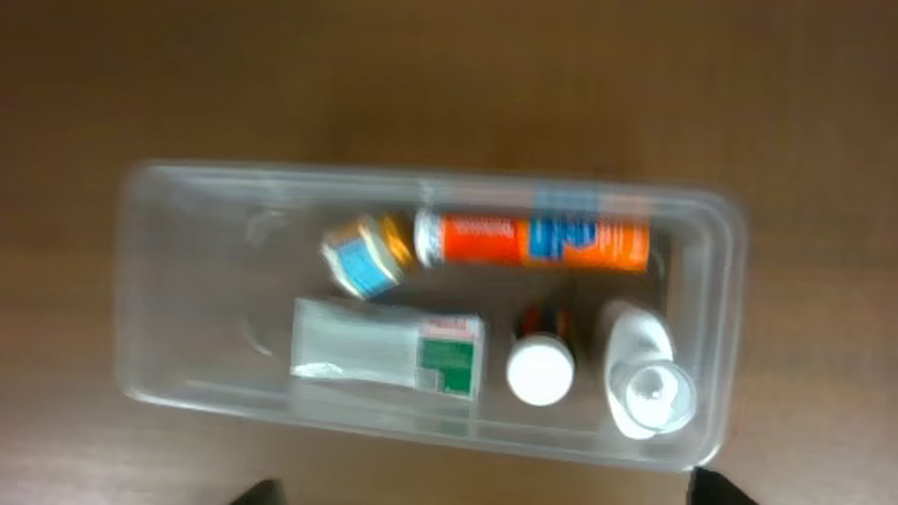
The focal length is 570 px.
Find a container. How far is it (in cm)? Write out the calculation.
Location: (224, 223)
Edges: (417, 440), (438, 173)
Apparent size = √((438 - 417)² + (440 - 173)²) = 268 px
Physical size ≈ 18.0 cm
Distance from the camera = focal length × physical size / apparent size = 570 × 18.0 / 268 = 38.3 cm
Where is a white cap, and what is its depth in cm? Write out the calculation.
Location: (542, 362)
Edges: (540, 336), (540, 405)
Apparent size = 405 - 336 = 69 px
Physical size ≈ 3.2 cm
Distance from the camera = focal length × physical size / apparent size = 570 × 3.2 / 69 = 26.4 cm
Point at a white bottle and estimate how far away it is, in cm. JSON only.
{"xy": [648, 384], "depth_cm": 24.7}
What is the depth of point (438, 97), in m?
0.380
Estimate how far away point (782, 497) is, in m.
0.355
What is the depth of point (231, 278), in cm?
41.2
